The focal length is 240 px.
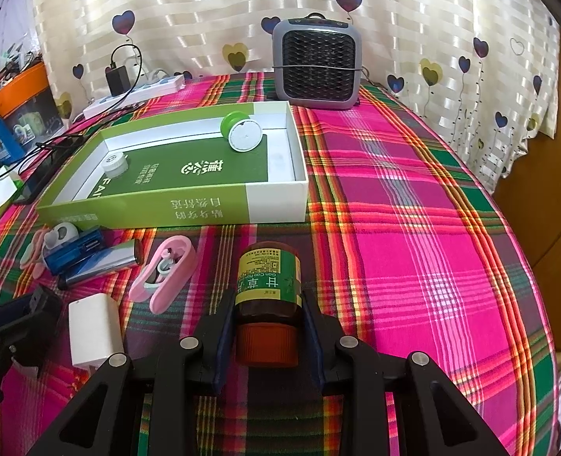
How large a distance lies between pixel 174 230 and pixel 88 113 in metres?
0.51

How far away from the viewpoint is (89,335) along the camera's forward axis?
0.09 meters

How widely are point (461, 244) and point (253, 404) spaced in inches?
7.23

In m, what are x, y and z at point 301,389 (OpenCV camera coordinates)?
(0.011, 0.077, 0.097)

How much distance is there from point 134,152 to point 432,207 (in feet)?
1.04

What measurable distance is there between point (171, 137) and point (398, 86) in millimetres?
516

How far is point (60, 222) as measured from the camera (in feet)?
0.48

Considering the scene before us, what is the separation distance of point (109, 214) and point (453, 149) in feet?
2.68

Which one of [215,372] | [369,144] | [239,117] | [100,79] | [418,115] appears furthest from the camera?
[418,115]

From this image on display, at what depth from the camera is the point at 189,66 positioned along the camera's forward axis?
451 millimetres

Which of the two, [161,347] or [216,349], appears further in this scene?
[161,347]

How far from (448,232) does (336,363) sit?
0.15 meters

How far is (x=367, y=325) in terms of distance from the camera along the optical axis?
0.12 metres

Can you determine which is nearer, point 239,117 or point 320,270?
point 320,270

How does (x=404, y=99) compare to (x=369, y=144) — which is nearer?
(x=369, y=144)

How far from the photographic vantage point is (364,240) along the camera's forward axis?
0.16 m

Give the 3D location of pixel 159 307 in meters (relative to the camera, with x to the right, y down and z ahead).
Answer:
(-0.065, 0.043, 0.115)

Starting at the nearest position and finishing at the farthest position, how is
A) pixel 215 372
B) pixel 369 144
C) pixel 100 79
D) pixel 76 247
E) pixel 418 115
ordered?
pixel 215 372 → pixel 76 247 → pixel 369 144 → pixel 100 79 → pixel 418 115

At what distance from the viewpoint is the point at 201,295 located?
13.1cm

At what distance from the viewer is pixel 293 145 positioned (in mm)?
206

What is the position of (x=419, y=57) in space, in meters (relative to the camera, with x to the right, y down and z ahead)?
(0.361, -0.434, 0.423)

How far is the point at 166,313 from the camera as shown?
121mm

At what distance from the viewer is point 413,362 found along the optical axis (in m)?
0.06
